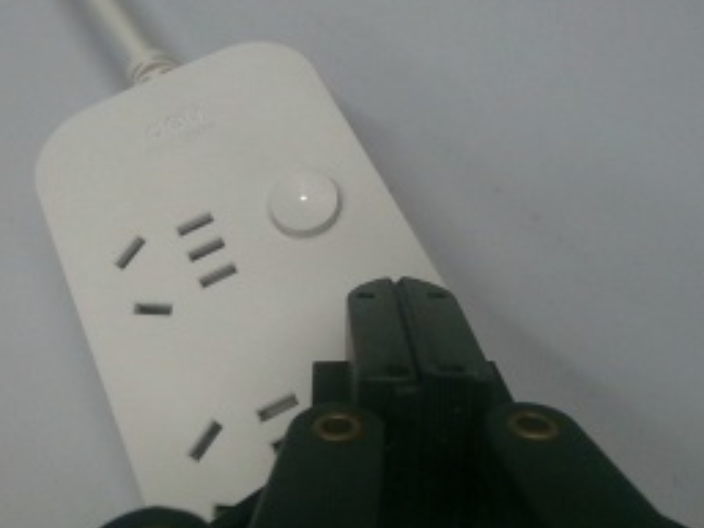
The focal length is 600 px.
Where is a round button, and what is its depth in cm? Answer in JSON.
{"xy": [302, 203], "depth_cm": 12.0}
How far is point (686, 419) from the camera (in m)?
0.132
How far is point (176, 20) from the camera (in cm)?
18.0
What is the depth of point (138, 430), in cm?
10.8
